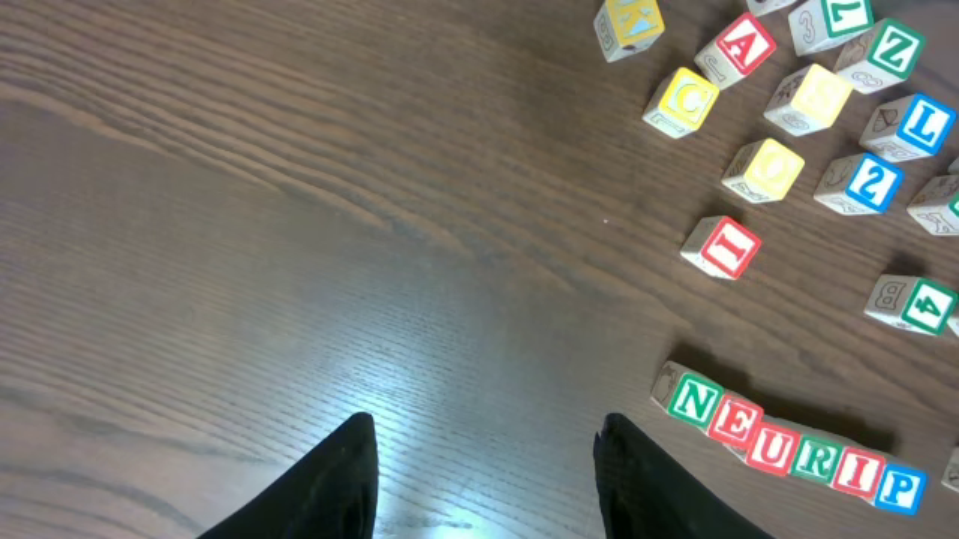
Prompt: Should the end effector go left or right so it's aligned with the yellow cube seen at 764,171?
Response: Right

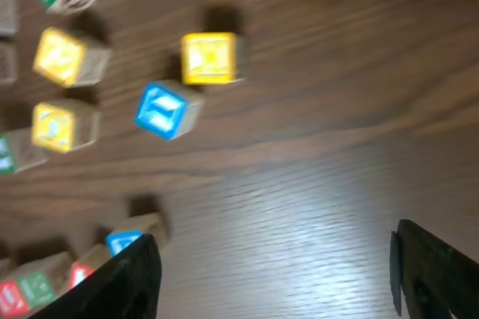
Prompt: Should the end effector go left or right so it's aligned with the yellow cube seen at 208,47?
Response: Left

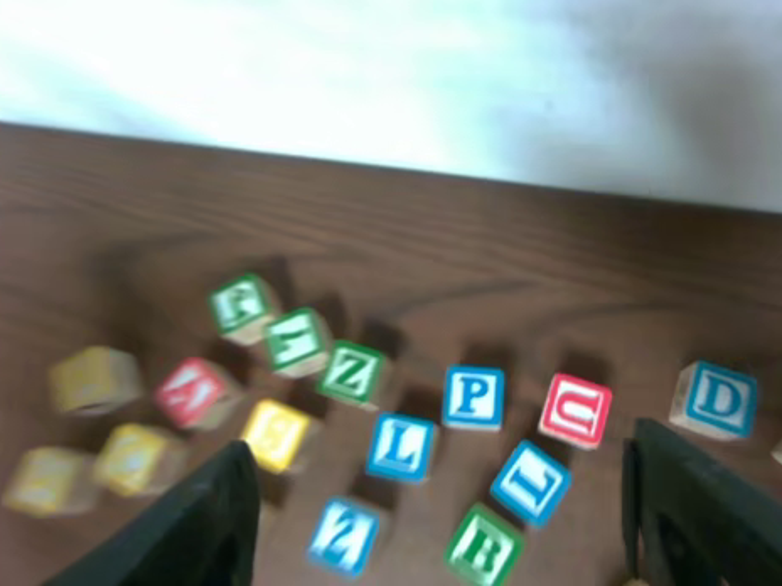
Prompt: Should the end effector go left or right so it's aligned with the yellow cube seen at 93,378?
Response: Left

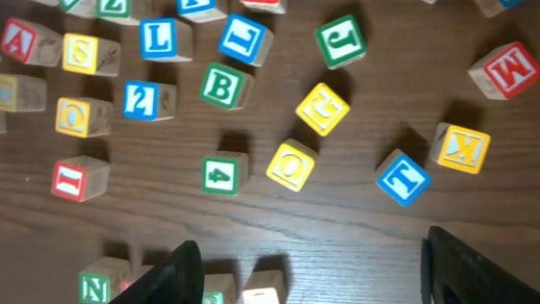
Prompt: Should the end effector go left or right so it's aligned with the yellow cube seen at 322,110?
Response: Right

